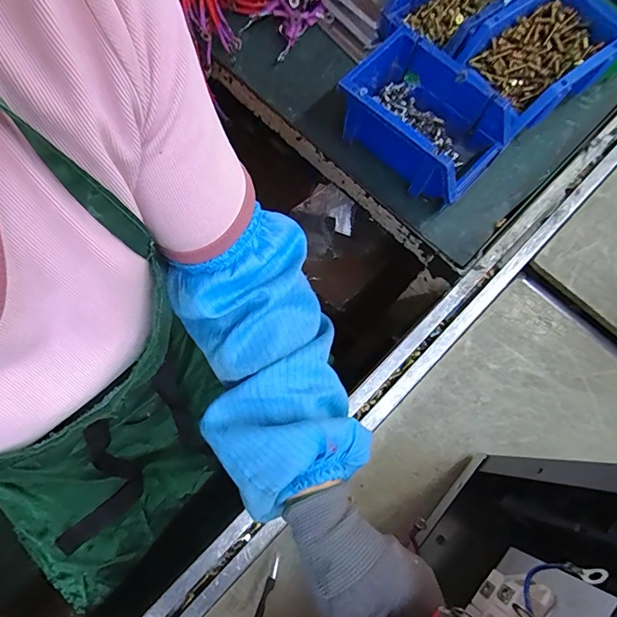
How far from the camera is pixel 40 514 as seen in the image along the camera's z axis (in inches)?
17.86

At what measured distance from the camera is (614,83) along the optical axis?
1.822 ft

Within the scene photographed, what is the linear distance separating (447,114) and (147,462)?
52.7 cm

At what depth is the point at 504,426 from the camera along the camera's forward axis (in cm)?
43.8

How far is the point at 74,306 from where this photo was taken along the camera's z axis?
22.0 cm

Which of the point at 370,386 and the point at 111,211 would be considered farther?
the point at 370,386

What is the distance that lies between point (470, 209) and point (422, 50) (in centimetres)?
16.9

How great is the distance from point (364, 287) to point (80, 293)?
26.62 inches

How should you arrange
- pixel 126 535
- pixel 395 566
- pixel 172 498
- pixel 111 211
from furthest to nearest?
pixel 172 498 → pixel 126 535 → pixel 395 566 → pixel 111 211

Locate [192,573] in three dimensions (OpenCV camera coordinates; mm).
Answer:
(-111, 255, 378)

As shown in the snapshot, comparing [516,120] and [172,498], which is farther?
[172,498]

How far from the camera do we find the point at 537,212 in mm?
516

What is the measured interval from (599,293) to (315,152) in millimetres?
356

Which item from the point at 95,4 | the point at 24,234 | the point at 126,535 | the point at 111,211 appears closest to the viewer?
the point at 95,4

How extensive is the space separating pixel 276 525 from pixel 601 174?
1.843 feet

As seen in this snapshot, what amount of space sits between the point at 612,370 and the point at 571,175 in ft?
0.785

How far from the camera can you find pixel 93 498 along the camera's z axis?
0.463 meters

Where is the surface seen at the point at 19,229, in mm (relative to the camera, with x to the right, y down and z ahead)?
(-131, -36, 183)

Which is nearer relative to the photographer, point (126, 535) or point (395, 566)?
point (395, 566)

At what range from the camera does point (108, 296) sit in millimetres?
232

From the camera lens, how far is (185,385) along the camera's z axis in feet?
1.511

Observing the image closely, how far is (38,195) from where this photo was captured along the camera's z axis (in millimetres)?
180

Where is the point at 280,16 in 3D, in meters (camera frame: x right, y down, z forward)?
(-0.034, -0.343, 0.516)
